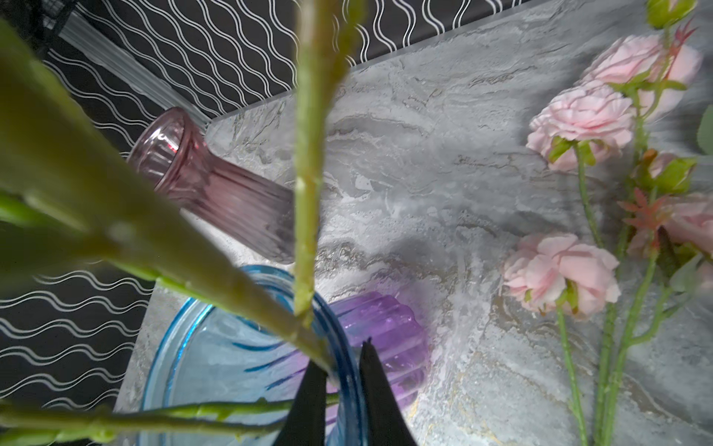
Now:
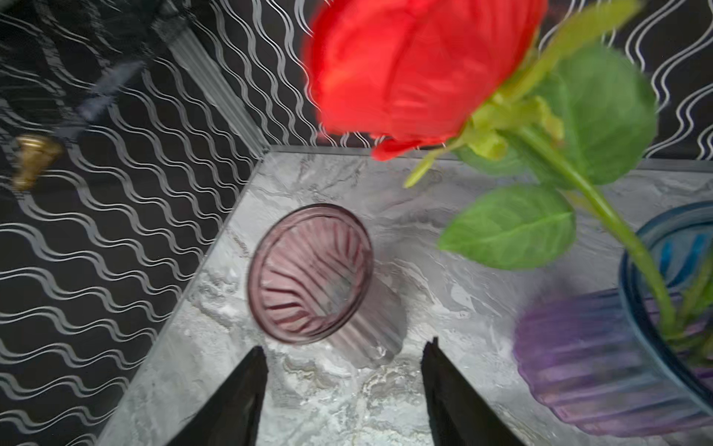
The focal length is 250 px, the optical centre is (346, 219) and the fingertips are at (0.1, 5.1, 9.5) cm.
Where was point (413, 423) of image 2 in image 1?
[331, 291]
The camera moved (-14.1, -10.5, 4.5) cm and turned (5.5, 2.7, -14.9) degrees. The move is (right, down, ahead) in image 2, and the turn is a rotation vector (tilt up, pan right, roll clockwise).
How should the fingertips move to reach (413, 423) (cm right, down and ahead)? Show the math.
Same point in image 1: (331, 291)
Lens distortion: small
Corrected for the turn = (331, 291) rotated by (-5.5, -2.7, 14.9) degrees = (297, 310)
Shift in x = 297 - 413 = -116 px
Pixels from centre = 297 - 346 = -49 px
Depth = (focal length × move right - pixels from centre × move ahead) / shift = (250 × (-14.1) - (-49) × 4.5) / (-116) = (-3525 - (-220.5)) / (-116) = -3304.5 / (-116) = 28.5 cm
Right of the camera ≈ 7.7 cm
Down from the camera ≈ 21.8 cm
Offset = (right, down, depth) - fingertips = (7.7, 21.8, 28.5) - (0.1, 5.1, 9.5) = (7.6, 16.7, 19.0) cm
Between the fingers? no
